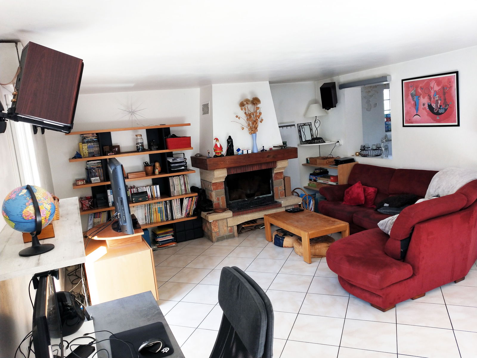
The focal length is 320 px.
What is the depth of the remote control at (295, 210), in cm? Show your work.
Edge pixels: (285, 211), (304, 209)
True size across the line of sight ≈ 29.2 cm
Size in the image = √((304 - 285)² + (211 - 209)²) = 19 px
Depth = focal length · true size / size in the image = 320 · 29.2 / 19 = 491.8 cm
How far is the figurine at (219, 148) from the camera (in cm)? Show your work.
Edge pixels: (216, 137), (218, 156)
True size across the line of sight ≈ 28.7 cm
Size in the image = √((218 - 216)² + (156 - 137)²) = 19 px
Depth = focal length · true size / size in the image = 320 · 28.7 / 19 = 483.4 cm
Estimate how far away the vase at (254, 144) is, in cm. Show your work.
Edge pixels: (254, 133), (255, 152)
True size across the line of sight ≈ 32.0 cm
Size in the image = √((255 - 254)² + (152 - 133)²) = 19 px
Depth = focal length · true size / size in the image = 320 · 32.0 / 19 = 538.9 cm
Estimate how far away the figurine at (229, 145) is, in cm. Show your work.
Edge pixels: (228, 135), (230, 155)
True size across the line of sight ≈ 30.2 cm
Size in the image = √((230 - 228)² + (155 - 135)²) = 20 px
Depth = focal length · true size / size in the image = 320 · 30.2 / 20 = 483.2 cm
